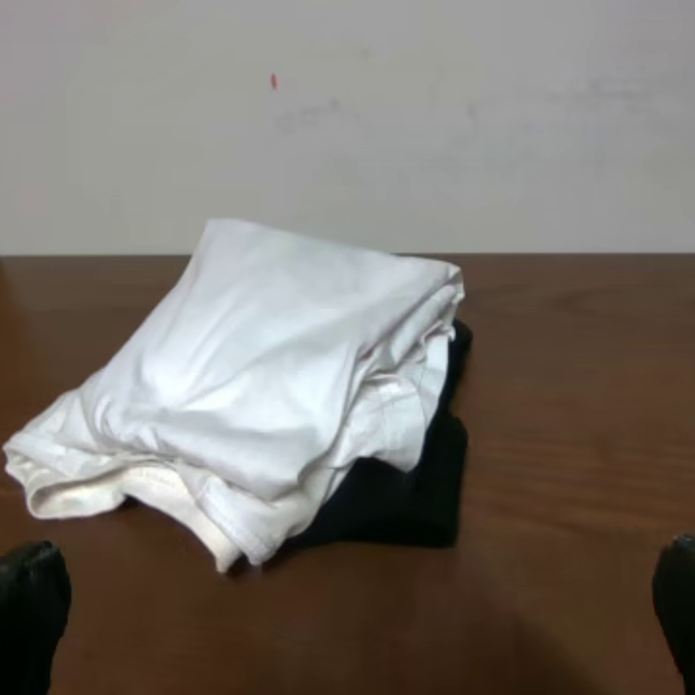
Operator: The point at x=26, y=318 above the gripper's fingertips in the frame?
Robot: yes
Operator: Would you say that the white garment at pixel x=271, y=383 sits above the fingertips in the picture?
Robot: yes
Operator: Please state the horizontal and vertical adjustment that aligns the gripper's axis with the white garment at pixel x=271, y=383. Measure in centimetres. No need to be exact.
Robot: 5 left and 8 down
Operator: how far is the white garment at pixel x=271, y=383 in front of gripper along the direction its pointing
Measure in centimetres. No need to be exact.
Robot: 19
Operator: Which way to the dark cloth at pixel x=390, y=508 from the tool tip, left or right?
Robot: right
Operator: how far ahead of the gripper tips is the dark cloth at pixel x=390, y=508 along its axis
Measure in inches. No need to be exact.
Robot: 6
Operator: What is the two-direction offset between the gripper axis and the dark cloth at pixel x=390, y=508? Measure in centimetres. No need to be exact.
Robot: 1 right and 13 down
